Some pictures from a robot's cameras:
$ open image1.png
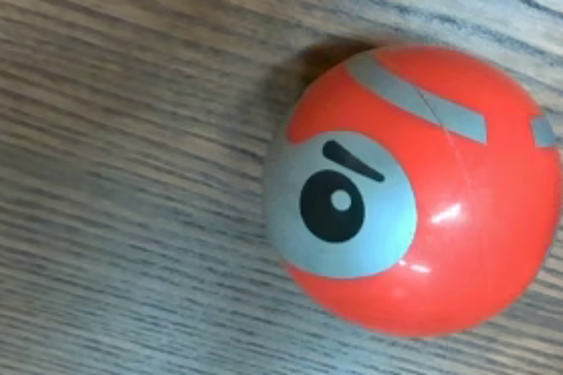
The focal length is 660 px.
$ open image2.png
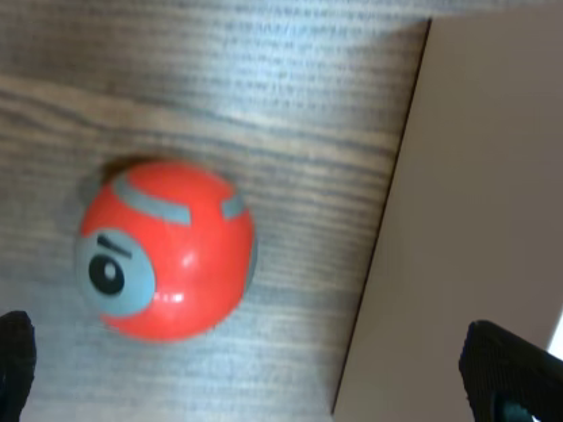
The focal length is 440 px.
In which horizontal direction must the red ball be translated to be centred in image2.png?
right
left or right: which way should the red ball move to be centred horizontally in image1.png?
left
